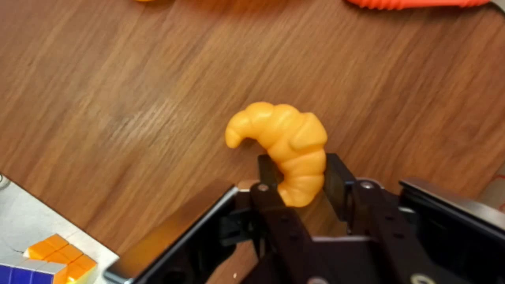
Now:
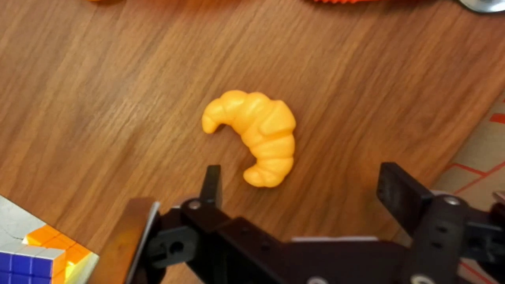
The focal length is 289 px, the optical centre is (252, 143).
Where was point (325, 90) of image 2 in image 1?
[369, 95]
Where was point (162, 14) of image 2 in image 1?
[208, 17]
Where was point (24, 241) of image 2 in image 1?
[25, 254]
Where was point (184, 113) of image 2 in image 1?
[224, 114]
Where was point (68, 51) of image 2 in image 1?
[113, 50]
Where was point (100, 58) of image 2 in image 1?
[144, 58]
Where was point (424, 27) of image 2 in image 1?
[468, 35]
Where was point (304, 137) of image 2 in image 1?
[346, 142]
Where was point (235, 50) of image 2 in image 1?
[279, 53]
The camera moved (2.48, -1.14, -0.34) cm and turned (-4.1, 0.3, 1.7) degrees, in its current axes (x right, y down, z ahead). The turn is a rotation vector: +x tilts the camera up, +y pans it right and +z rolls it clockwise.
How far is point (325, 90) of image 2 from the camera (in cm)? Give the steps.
Match in image 1: (369, 95)
Lens distortion: small
With the camera's turn undone = (369, 95) rotated by (4.1, -0.3, -1.7) degrees = (367, 70)
Parallax in x = 367 - 325 = 42 px
Pixels from centre = 367 - 252 = 115 px
Depth = (focal length * move right - pixels from centre * move ahead) / parallax = (289 * 2.48 - 115 * (-0.34)) / 42 = (716.72 - (-39.1)) / 42 = 755.82 / 42 = 18.0 cm
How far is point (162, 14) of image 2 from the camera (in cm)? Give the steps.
Match in image 1: (208, 17)
Lens distortion: small
With the camera's turn undone = (208, 17) rotated by (4.1, -0.3, -1.7) degrees = (201, -7)
Parallax in x = 201 - 162 = 39 px
Pixels from centre = 201 - 252 = -51 px
Depth = (focal length * move right - pixels from centre * move ahead) / parallax = (289 * 2.48 - (-51) * (-0.34)) / 39 = (716.72 - 17.34) / 39 = 699.38 / 39 = 17.9 cm
